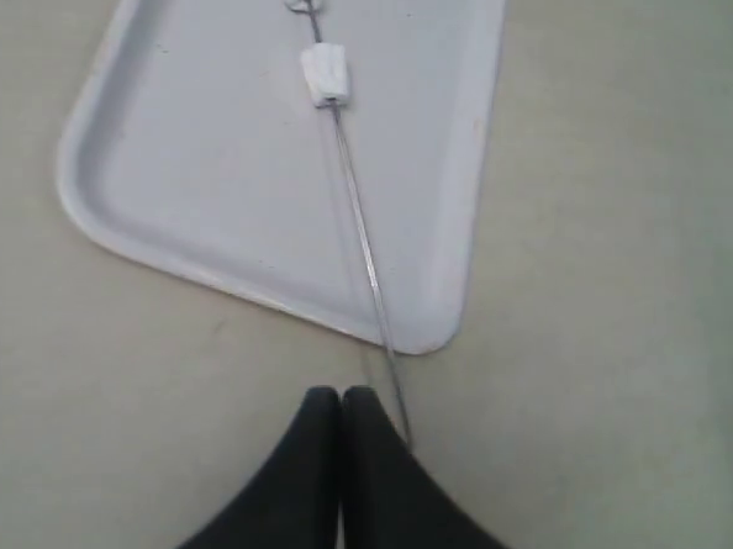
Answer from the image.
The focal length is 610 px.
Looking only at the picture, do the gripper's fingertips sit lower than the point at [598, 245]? Yes.
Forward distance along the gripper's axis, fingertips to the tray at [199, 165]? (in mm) 152 millimeters from the fingertips.
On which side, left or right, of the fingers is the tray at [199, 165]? Pretty sure it's left.
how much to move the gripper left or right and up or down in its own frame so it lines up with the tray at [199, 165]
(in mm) You'd move 59 millimeters to the left and 23 millimeters up.
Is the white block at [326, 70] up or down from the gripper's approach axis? It's up.
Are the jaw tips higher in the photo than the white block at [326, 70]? No.
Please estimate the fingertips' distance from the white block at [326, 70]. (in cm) Something like 21.8 centimeters.
